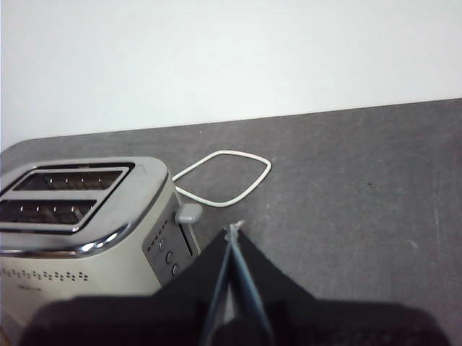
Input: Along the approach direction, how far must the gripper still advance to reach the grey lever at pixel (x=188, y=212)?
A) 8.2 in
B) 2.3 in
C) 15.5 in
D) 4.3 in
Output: A) 8.2 in
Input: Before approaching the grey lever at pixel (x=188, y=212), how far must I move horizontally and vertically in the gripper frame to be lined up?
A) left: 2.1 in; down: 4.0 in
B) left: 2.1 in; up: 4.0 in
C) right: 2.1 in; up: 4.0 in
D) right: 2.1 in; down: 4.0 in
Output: A) left: 2.1 in; down: 4.0 in
